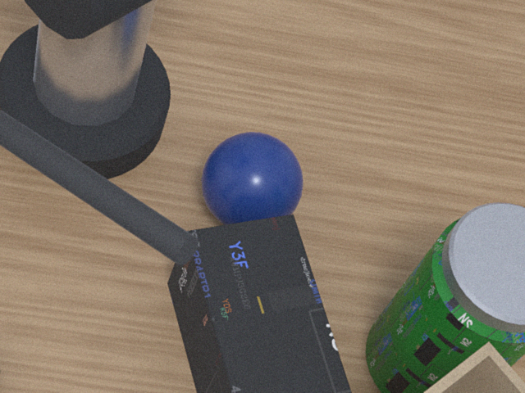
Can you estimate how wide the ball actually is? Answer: About 6.5 cm
